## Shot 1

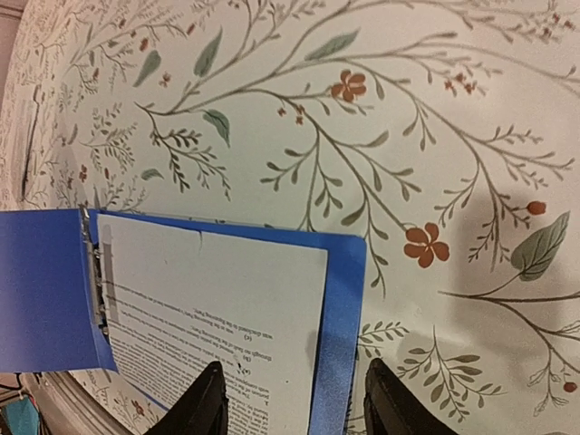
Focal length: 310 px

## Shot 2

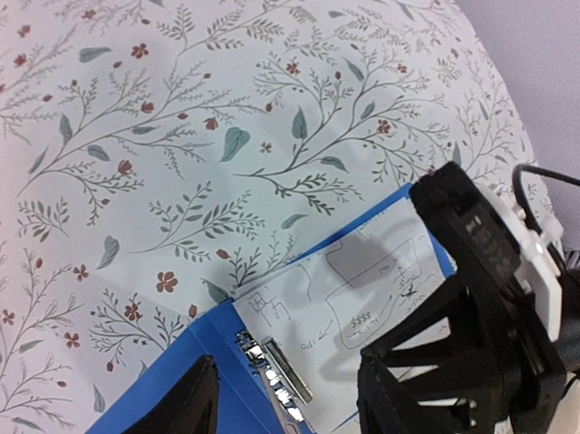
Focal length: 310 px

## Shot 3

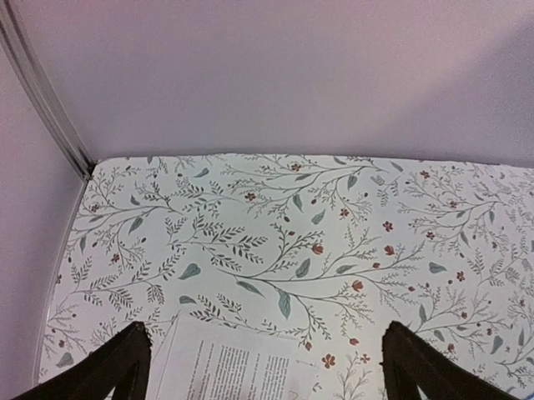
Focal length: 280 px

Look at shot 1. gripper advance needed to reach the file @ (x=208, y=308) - 7.0 centimetres.
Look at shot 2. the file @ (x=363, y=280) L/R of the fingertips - Right.
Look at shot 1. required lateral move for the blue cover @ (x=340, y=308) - Right.
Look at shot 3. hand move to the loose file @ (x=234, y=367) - 3.6 centimetres left / 21.6 centimetres down / 11.7 centimetres forward.
